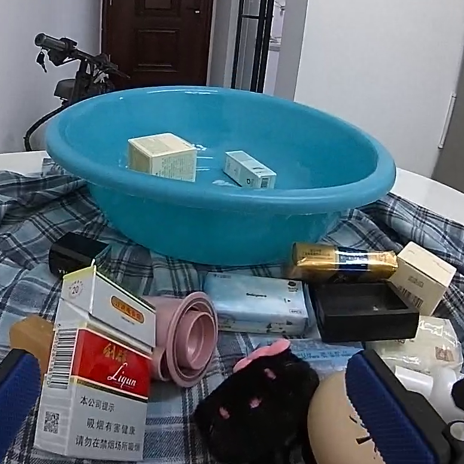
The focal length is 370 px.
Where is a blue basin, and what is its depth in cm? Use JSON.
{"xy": [332, 169], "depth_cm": 39.6}
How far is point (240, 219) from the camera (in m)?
0.252
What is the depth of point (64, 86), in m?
1.320
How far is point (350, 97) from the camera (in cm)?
151.1
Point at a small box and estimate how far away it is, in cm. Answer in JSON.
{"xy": [165, 155], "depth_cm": 36.1}
